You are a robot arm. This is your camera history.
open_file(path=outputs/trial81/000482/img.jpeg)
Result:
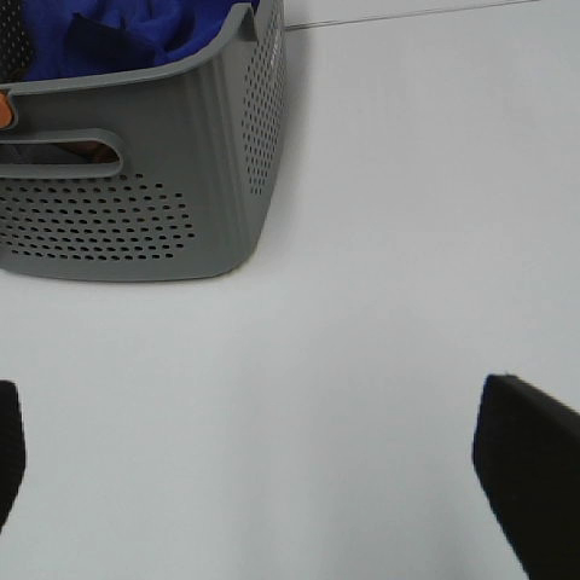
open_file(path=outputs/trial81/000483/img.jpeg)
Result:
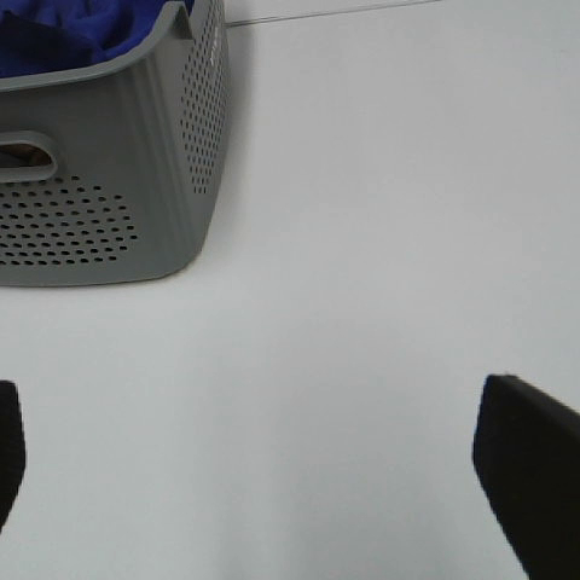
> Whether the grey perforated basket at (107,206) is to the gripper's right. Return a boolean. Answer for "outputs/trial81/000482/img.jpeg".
False
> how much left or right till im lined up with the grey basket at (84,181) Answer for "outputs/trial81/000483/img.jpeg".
Approximately 9.9 cm left.
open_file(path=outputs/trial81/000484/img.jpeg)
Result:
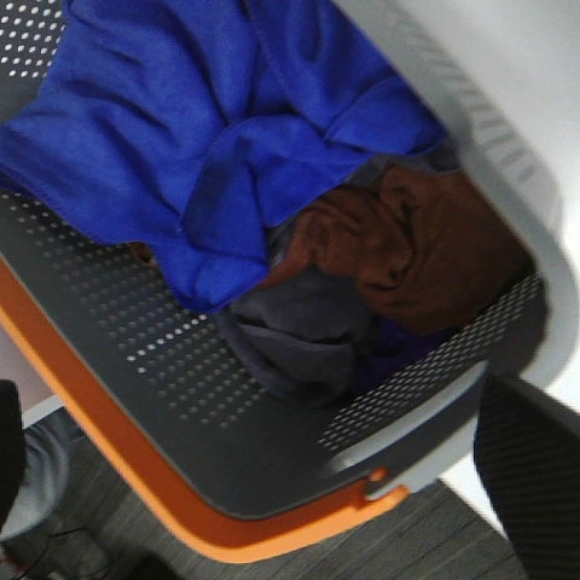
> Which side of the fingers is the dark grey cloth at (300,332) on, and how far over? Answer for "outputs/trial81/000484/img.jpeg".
3.9 cm right to line up with the dark grey cloth at (300,332).
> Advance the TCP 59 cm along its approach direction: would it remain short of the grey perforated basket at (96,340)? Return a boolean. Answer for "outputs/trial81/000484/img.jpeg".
False
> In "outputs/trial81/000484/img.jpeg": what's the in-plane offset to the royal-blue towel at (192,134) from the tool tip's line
Roughly 3.2 cm left and 1.3 cm up.
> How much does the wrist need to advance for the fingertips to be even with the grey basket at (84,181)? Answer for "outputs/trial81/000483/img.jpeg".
26.5 cm or so.
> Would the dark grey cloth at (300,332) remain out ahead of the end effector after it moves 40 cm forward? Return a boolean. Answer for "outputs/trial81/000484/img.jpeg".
False
